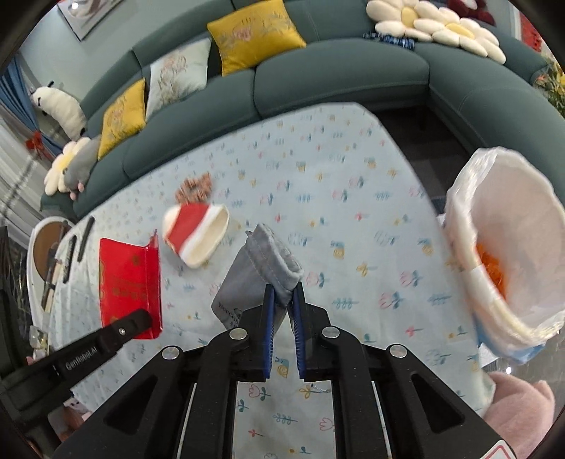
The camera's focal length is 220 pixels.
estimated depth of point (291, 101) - 66.5 cm
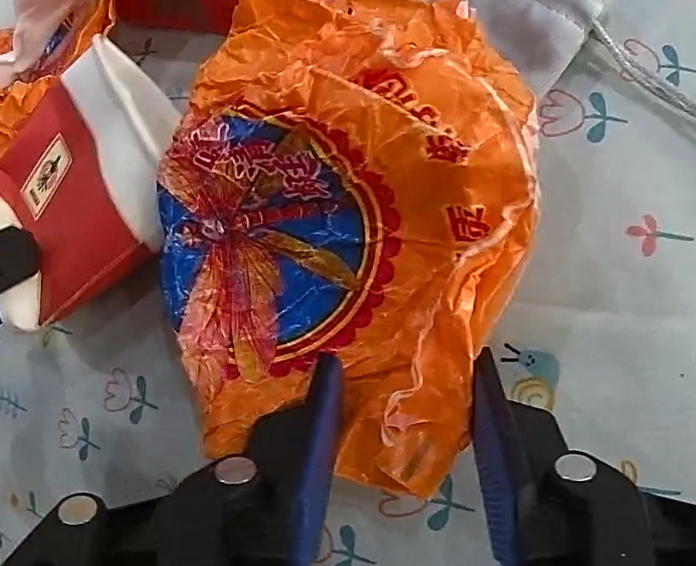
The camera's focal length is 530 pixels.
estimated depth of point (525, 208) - 10.8 cm
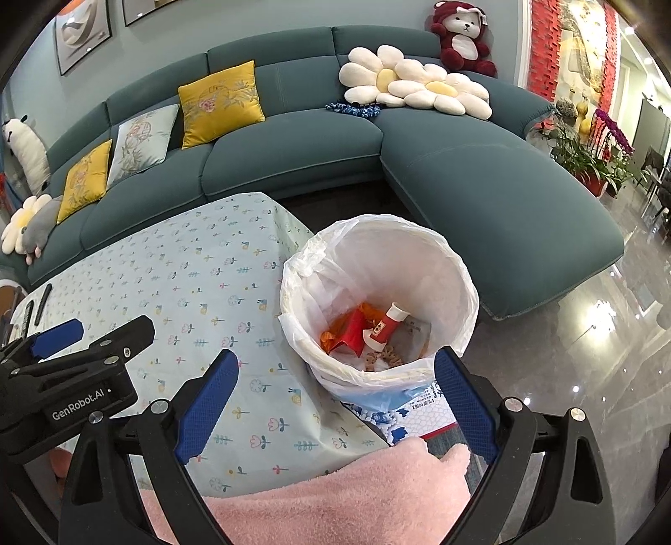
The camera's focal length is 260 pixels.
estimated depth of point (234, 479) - 21.2 cm
